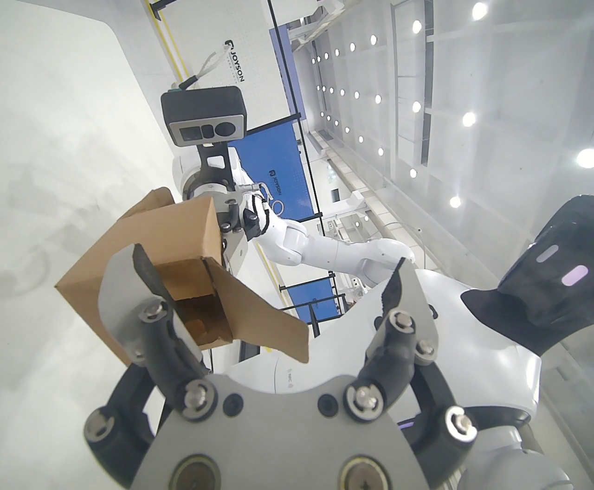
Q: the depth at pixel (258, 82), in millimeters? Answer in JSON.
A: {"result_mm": 2428}
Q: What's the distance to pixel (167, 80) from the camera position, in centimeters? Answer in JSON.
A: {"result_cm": 206.5}
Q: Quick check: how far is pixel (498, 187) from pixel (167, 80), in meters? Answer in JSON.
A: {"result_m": 4.562}
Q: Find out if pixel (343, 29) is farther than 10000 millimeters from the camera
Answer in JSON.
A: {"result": false}
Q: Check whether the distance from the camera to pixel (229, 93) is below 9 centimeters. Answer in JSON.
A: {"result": false}
